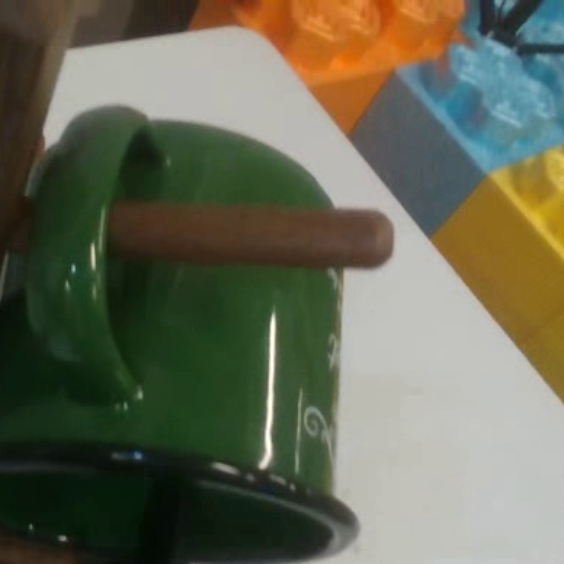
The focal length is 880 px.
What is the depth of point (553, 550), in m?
0.517
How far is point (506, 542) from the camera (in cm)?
50.6
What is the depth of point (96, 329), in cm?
13.8
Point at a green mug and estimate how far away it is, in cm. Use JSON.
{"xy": [128, 377], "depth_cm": 15.0}
